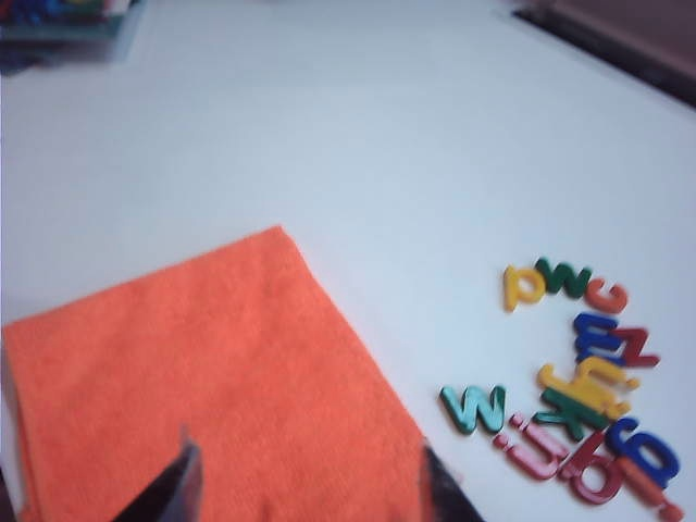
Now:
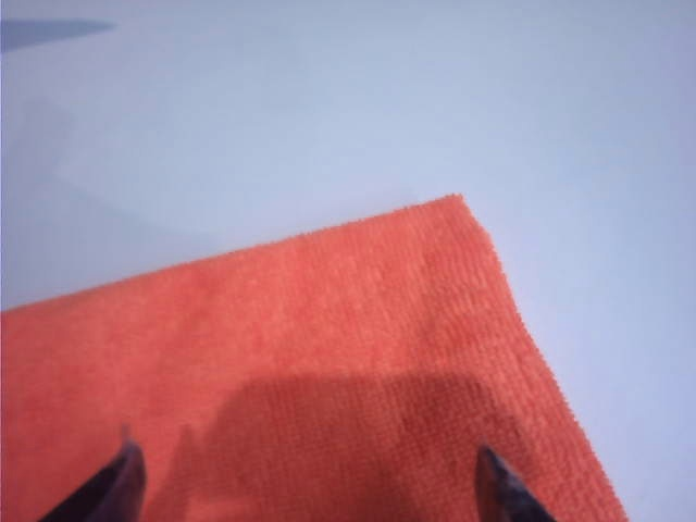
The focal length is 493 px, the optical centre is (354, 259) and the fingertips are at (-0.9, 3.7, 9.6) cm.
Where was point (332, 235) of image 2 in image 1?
[210, 256]
